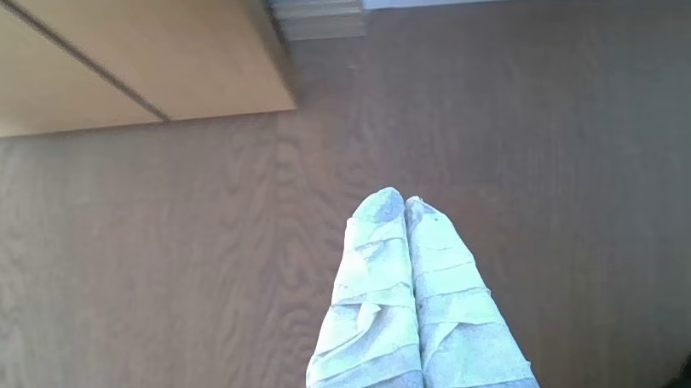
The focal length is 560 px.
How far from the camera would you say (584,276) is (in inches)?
25.34

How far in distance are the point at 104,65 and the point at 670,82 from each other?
629mm

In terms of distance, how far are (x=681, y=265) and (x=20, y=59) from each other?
717 millimetres

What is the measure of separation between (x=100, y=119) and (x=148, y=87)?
4.98 inches

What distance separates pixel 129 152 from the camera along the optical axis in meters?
0.688

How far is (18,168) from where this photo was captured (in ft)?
2.265

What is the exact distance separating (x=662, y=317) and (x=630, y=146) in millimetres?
205

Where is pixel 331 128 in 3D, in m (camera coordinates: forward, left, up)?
(0.689, 0.017, 0.080)

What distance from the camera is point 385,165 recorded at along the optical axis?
2.224 feet

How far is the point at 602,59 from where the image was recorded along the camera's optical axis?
2.228ft

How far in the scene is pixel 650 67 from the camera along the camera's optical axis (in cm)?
67.4

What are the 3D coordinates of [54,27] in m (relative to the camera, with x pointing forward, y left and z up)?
(0.437, 0.224, 0.128)

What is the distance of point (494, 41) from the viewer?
69.2 cm

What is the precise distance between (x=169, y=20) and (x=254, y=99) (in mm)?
197

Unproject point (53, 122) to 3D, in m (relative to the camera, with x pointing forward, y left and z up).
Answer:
(0.651, 0.340, 0.082)

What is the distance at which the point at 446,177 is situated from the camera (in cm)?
67.1

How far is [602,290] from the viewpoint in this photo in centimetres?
64.0

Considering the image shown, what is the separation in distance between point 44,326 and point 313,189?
1.213 ft
